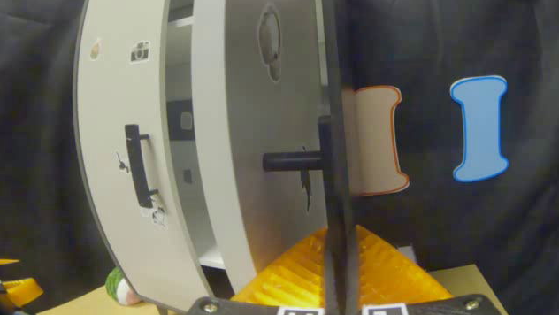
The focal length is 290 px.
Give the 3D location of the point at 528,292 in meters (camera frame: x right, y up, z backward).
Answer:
(0.767, -0.589, -0.575)

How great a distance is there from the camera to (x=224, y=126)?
0.334ft

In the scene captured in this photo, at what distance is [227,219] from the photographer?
4.34 inches

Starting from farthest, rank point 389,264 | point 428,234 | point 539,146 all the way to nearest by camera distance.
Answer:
point 428,234 > point 539,146 > point 389,264

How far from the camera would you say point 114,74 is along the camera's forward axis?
35.1cm

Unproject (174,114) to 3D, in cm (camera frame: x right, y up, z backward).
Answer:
(-26.0, 10.7, -65.5)

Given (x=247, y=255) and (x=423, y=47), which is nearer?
(x=247, y=255)

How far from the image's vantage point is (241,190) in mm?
110

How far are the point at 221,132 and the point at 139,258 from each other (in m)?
0.48

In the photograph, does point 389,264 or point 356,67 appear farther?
point 356,67

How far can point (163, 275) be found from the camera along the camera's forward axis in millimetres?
447

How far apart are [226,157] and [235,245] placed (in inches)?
1.65

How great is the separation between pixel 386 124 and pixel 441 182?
0.695 feet

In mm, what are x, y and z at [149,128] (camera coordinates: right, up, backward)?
(-179, 36, -359)

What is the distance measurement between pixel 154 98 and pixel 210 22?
0.951 feet

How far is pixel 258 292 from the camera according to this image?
0.314ft

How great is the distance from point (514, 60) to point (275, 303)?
2.281 feet

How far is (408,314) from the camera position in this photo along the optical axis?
6.6 cm

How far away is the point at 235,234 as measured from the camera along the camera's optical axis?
0.11m

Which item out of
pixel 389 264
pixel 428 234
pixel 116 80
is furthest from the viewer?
pixel 428 234

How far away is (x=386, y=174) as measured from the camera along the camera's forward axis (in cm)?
61.1

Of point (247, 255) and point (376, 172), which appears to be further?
point (376, 172)

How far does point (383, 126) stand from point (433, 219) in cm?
30.2
